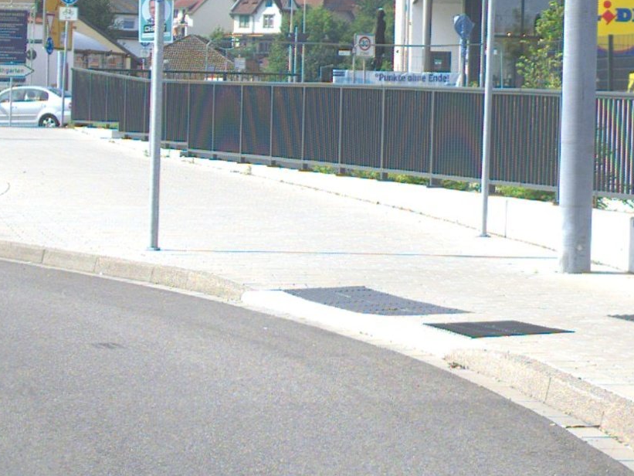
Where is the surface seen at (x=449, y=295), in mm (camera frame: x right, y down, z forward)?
(876, 379, 17559)

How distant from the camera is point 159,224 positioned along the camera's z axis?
24114mm

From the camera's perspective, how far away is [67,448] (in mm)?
10872

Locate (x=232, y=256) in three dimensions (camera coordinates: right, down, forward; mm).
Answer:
(-634, 140, 19932)

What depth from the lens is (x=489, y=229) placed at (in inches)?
928

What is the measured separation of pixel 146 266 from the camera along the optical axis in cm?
1996

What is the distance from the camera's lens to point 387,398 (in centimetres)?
1251

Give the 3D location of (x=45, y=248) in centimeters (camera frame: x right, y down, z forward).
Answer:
(-221, 8, 2164)

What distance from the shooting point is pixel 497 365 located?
13.7 meters

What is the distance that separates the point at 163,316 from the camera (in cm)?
1662

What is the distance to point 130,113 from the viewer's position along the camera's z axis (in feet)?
173

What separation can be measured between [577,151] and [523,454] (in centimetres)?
1201

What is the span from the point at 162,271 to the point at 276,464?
31.0 feet

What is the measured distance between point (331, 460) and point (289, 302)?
6.92m

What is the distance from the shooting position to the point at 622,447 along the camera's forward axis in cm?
1083
